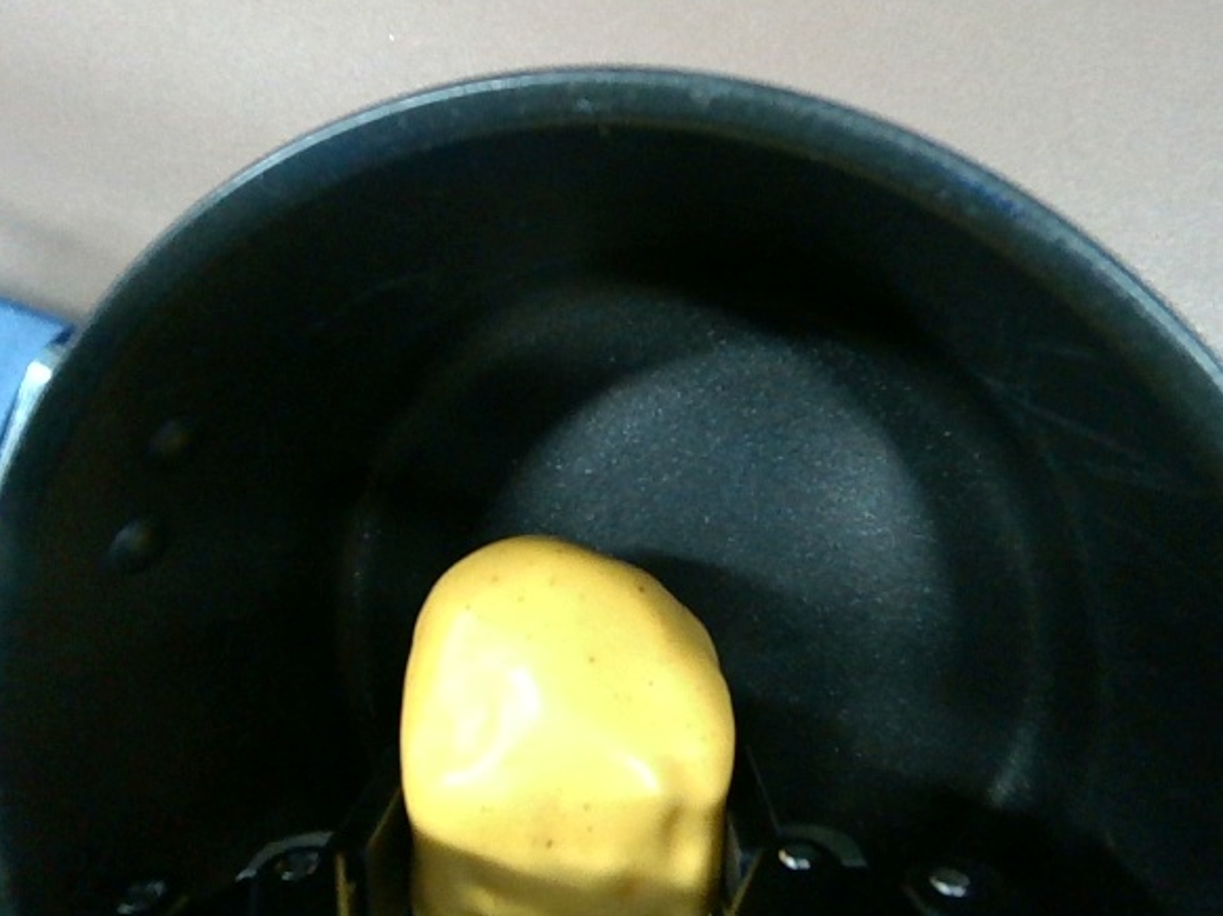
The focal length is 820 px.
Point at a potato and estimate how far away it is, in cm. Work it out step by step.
Position in the image: (567, 717)
Edges: (403, 763), (731, 763)
Span in pixels = 731 − 403 = 328 px
True span ≈ 5.2 cm
Depth = focal length × true span / span in pixels = 820 × 5.2 / 328 = 13.0 cm
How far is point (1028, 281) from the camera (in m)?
0.08
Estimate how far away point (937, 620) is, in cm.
15.8
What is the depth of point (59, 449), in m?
0.10
